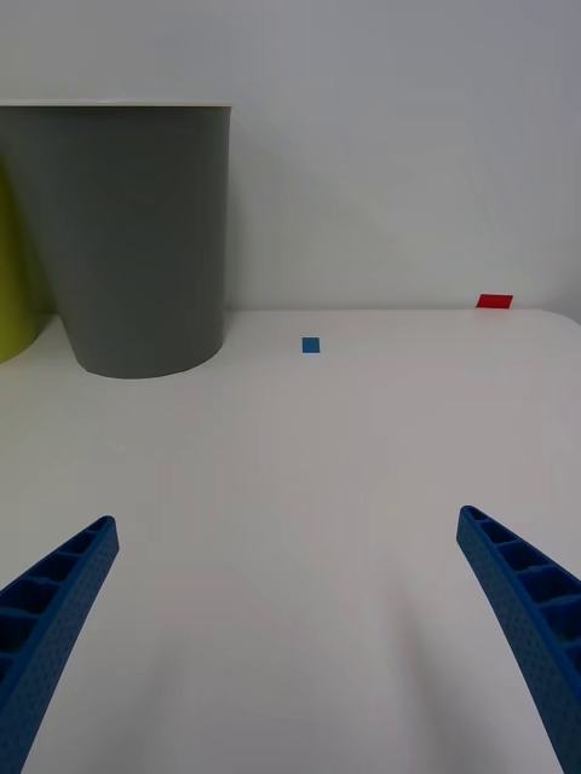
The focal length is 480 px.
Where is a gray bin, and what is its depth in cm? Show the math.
Pixel: (130, 232)
Opposite edges: (114, 107), (114, 376)
Apparent span = 376 - 107 = 269 px
Real span ≈ 22.7 cm
Distance from the camera = focal length · real span / apparent span = 480 · 22.7 / 269 = 40.5 cm
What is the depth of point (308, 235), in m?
0.569
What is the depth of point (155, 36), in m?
0.461
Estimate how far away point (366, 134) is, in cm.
51.1
